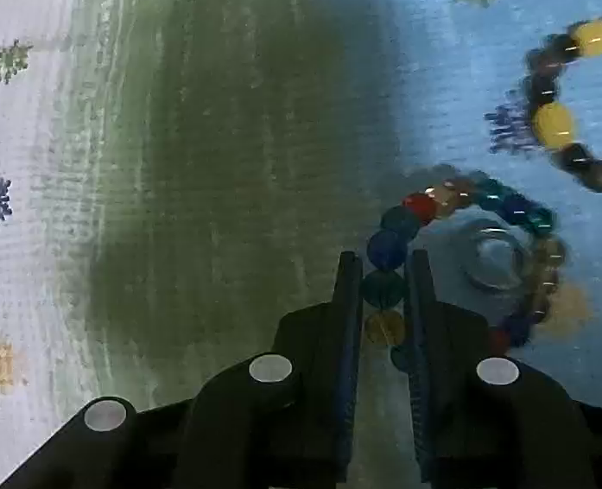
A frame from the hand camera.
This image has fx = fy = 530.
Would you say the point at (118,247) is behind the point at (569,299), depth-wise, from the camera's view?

yep

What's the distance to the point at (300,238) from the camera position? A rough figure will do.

6 inches

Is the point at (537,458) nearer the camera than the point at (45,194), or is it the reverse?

the point at (537,458)

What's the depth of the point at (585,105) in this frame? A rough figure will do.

6 inches

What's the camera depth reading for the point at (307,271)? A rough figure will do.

6 inches

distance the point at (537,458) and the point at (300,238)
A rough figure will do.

4 inches

